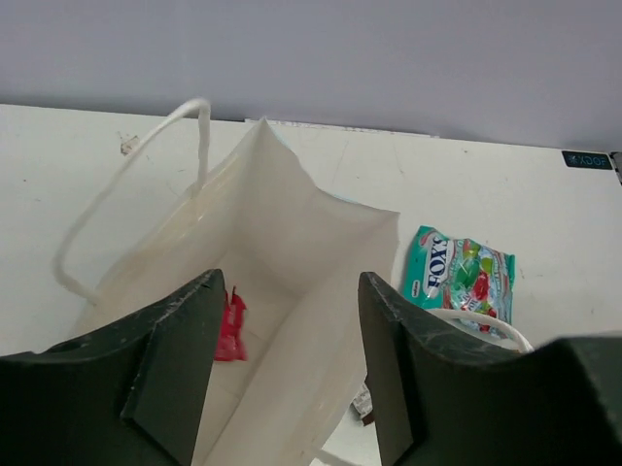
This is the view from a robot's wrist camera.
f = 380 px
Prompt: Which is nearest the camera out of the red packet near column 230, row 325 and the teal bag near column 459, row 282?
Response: the red packet

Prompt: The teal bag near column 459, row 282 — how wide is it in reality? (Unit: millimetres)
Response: 96 mm

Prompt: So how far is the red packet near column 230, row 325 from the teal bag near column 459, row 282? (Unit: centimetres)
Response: 30.5 cm

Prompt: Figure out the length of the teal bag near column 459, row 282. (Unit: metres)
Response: 0.158 m

